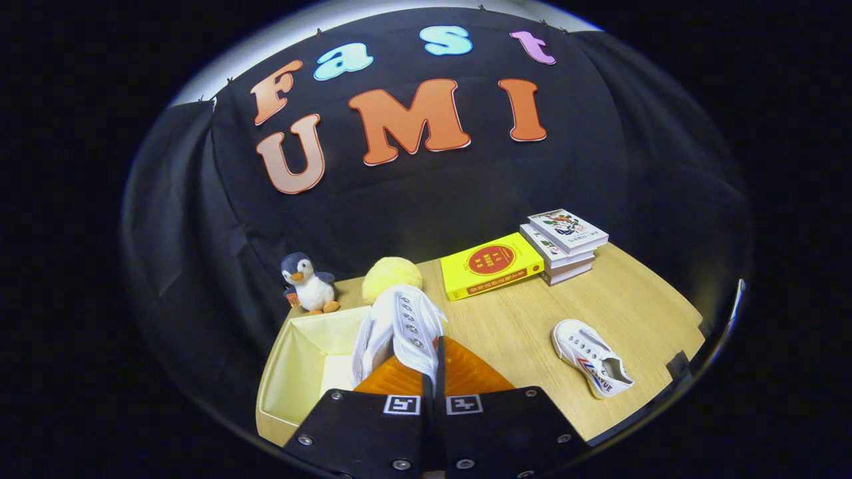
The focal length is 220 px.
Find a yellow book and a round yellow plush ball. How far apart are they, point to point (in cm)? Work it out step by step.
Yellow book: pixel (491, 265), depth ≈ 56.1 cm
Round yellow plush ball: pixel (391, 275), depth ≈ 52.0 cm
Offset across the image ≈ 25.8 cm
Depth offset = 56.1 - 52.0 = 4.1 cm
Distance = √(offset across the image² + depth offset²) = √(25.8² + 4.1²) = 26.1 cm
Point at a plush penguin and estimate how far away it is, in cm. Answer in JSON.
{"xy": [308, 283], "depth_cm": 57.4}
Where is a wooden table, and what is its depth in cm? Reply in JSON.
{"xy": [506, 326], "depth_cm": 43.4}
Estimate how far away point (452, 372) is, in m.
0.094
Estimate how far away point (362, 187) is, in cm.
70.4
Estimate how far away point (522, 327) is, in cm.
41.7
